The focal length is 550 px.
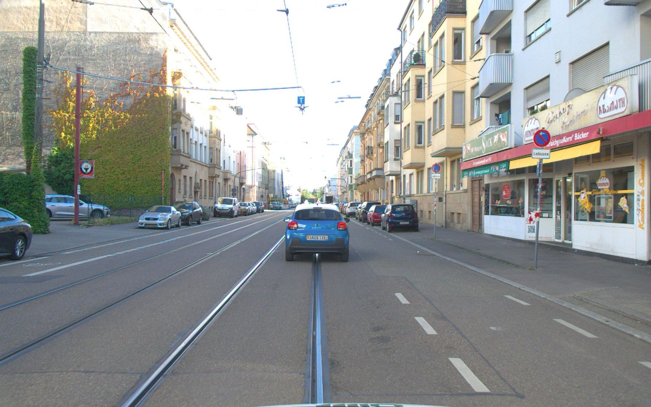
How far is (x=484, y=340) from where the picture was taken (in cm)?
647

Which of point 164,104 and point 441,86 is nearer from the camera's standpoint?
point 441,86

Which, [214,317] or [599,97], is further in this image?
[599,97]

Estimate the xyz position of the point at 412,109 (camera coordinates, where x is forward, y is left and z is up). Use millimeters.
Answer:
(39119, -5812, 6174)

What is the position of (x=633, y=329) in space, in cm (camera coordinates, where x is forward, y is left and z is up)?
(706, -390, -158)

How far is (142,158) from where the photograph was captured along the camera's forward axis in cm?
4497

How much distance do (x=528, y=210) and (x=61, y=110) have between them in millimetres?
39205

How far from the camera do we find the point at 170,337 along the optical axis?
21.3 ft

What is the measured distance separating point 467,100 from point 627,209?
15437 mm

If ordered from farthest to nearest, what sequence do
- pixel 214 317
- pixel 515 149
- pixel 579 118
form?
pixel 515 149 → pixel 579 118 → pixel 214 317

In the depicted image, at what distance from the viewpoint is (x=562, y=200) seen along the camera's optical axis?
18.9 metres

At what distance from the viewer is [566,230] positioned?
18886mm

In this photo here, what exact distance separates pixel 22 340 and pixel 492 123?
2176 cm

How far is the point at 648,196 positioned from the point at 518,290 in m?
4.82

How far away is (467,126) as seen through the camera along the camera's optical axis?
28.3 meters

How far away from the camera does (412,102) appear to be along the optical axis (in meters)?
39.2

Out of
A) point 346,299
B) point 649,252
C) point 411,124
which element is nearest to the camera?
point 346,299

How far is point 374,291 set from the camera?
990cm

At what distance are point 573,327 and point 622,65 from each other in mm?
9310

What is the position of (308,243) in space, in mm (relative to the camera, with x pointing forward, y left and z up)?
(13587, 564, -1020)

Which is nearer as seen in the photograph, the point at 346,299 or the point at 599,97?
the point at 346,299

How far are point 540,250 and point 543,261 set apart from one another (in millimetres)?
3475

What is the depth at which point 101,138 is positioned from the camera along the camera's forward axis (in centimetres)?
4496
